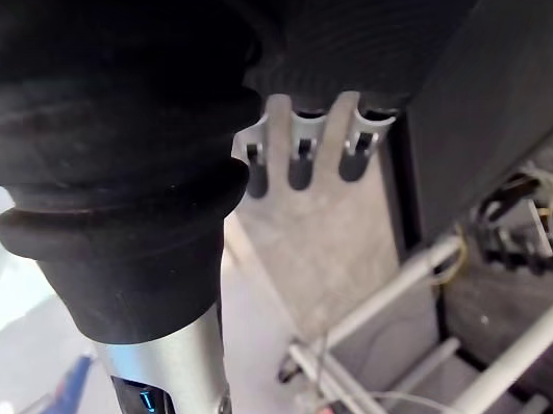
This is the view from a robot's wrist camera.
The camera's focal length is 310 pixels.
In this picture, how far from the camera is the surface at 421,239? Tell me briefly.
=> I'd estimate 36cm.
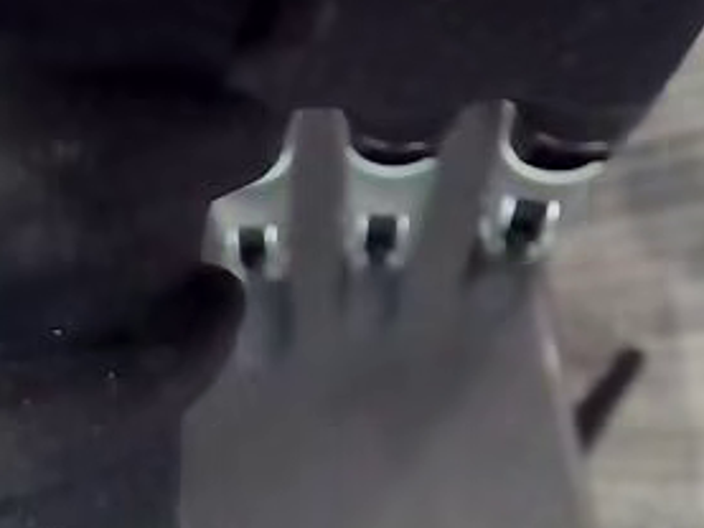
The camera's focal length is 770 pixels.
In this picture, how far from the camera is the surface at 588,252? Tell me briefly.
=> I'd estimate 73cm.
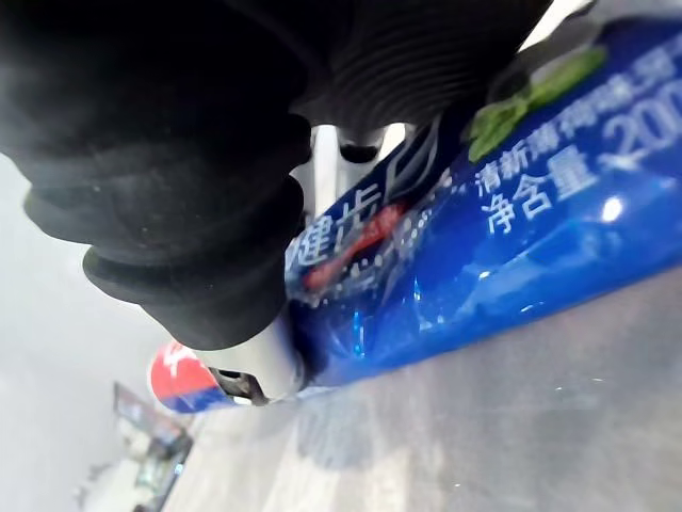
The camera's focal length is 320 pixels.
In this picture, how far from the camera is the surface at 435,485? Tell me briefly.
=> I'd estimate 9cm.
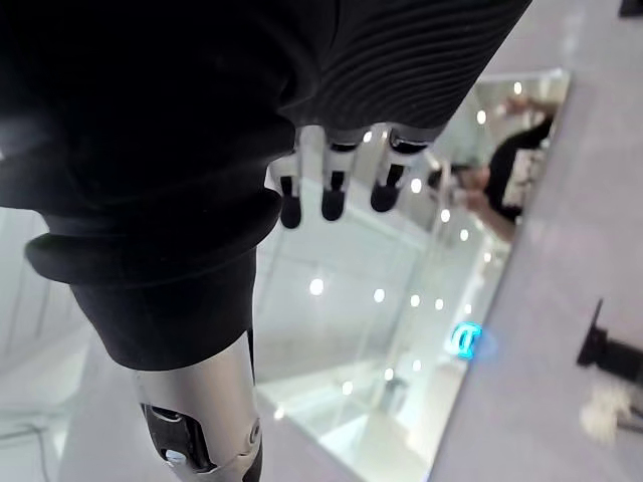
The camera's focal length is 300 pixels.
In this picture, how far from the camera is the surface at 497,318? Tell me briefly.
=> I'd estimate 50cm.
